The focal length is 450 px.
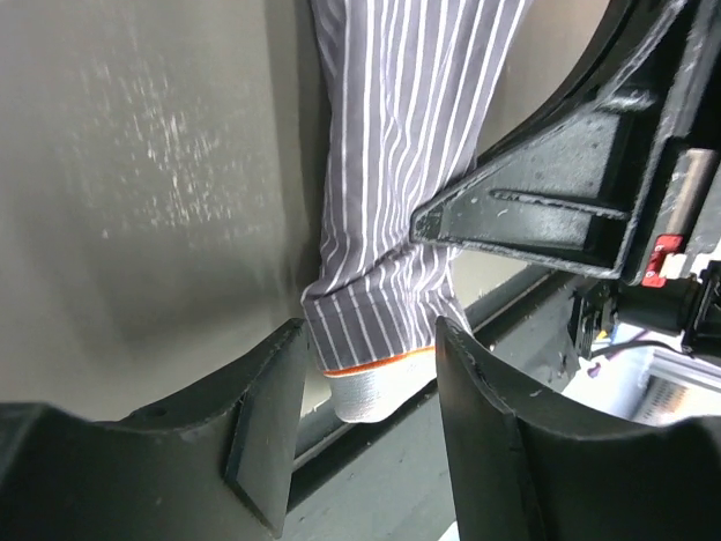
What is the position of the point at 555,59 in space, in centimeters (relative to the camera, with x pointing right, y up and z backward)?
(11.2, 12.1, -25.6)

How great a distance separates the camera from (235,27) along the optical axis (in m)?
0.122

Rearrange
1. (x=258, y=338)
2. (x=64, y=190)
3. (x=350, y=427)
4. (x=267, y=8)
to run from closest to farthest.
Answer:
(x=64, y=190)
(x=267, y=8)
(x=258, y=338)
(x=350, y=427)

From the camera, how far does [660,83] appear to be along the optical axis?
0.146 m

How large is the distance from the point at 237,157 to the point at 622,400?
68.6 cm

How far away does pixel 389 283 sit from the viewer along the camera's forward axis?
0.159 metres

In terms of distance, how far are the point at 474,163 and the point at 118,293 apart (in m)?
0.133

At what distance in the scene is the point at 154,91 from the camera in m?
0.111

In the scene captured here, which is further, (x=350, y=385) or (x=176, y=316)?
(x=350, y=385)

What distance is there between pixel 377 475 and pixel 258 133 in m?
0.177

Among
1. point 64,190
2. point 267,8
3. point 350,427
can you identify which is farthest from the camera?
point 350,427

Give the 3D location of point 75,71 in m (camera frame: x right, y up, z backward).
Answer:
(-0.063, 0.044, -0.099)

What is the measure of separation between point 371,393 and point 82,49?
128mm

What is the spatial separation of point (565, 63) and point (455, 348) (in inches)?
9.13

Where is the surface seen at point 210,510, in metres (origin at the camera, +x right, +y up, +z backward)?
(-0.022, -0.036, -0.067)

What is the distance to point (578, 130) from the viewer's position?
0.161m

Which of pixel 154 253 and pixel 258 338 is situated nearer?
pixel 154 253

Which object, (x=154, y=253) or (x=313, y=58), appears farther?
(x=313, y=58)

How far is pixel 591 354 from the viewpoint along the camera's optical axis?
40.6 cm

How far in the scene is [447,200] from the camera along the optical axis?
17.4cm

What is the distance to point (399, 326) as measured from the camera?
157mm

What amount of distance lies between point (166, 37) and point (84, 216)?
4.8cm

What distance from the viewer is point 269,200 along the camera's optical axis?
0.143 m
